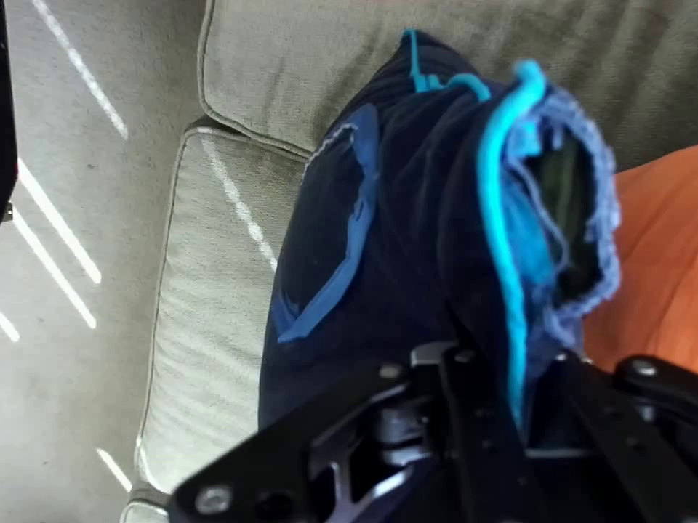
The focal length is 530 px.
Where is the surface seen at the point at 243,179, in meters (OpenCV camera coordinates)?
(-0.119, -0.093, 0.615)

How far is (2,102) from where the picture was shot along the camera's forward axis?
1.360 feet

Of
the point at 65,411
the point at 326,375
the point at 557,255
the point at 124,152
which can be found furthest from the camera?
the point at 65,411

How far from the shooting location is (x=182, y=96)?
1.085 m

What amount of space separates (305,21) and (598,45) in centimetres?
27.5

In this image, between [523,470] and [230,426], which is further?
[230,426]

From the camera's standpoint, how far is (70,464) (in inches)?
61.32

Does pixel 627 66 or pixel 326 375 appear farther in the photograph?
pixel 627 66

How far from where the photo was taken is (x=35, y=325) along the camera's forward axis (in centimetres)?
141.1

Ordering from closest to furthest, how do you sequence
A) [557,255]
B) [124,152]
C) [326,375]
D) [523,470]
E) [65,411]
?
[523,470]
[557,255]
[326,375]
[124,152]
[65,411]

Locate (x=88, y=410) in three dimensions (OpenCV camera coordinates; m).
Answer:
(-0.687, 0.395, 1.463)

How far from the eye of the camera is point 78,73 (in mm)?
1133

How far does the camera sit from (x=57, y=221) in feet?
4.192

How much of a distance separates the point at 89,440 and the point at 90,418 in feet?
0.249

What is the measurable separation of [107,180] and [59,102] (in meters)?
0.183

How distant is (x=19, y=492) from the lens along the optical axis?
1.666 m

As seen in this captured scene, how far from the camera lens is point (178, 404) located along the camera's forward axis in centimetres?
75.2

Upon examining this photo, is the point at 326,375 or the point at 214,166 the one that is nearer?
the point at 326,375

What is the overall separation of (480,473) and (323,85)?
51.3 centimetres

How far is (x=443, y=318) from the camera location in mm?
141

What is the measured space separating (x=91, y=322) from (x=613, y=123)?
1267mm

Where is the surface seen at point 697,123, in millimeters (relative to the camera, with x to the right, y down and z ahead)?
(312, -123, 458)

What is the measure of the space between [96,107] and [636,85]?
105.1 cm
